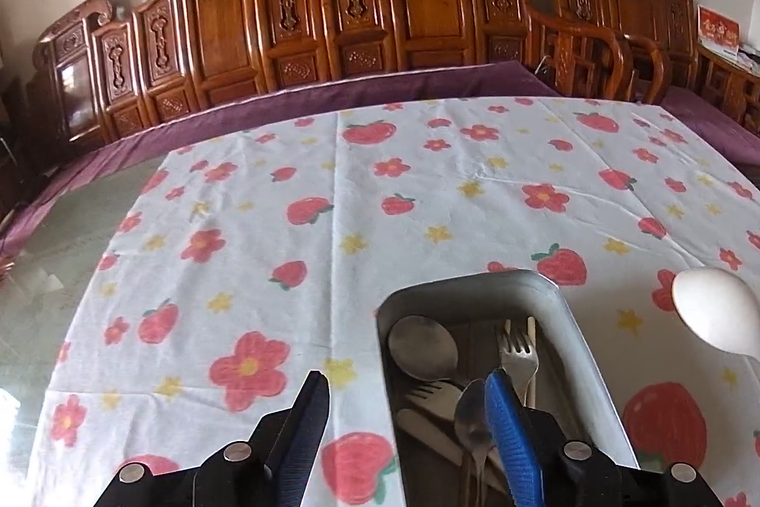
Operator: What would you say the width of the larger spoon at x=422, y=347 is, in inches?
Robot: 1.7 inches
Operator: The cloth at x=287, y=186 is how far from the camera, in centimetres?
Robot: 44.0 centimetres
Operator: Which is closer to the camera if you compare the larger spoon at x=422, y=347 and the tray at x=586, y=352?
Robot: The tray
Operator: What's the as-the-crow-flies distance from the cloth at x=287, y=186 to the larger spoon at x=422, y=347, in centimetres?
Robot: 30.0 centimetres
